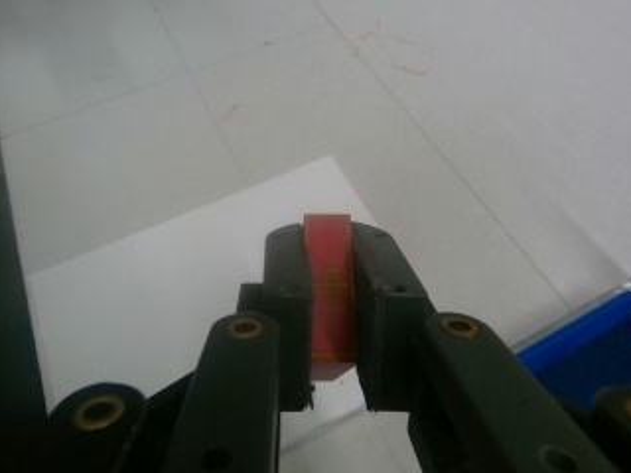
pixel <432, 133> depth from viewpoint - 21.8 cm
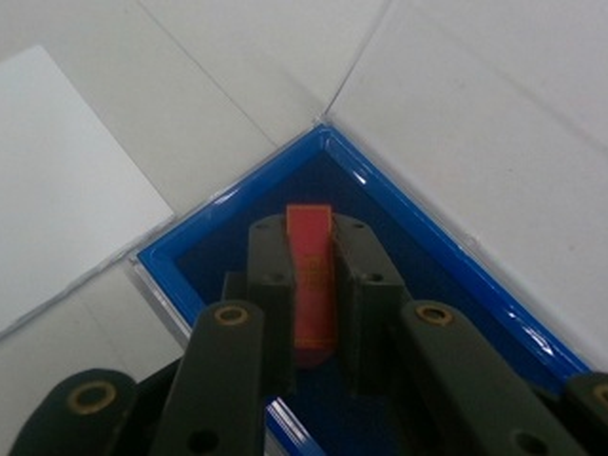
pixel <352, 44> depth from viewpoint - 19.3 cm
